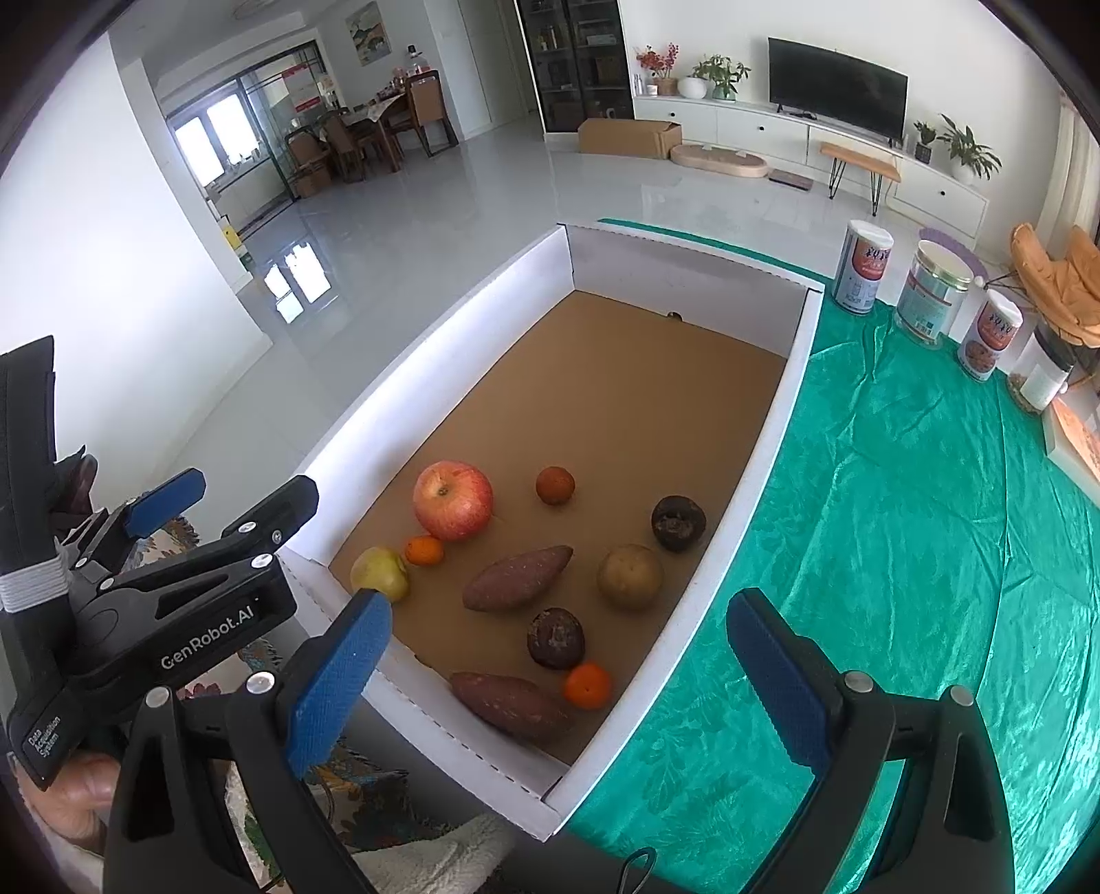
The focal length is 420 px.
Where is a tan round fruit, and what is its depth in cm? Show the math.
Location: (630, 576)
Edge pixels: (623, 610), (638, 544)
Span in the image = √((638 - 623)² + (610 - 544)²) = 68 px
True span ≈ 4.5 cm
Depth = focal length · true span / span in the image = 420 · 4.5 / 68 = 27.8 cm
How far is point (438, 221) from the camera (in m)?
1.979
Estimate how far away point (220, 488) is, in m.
1.179
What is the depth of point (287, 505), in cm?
13.0
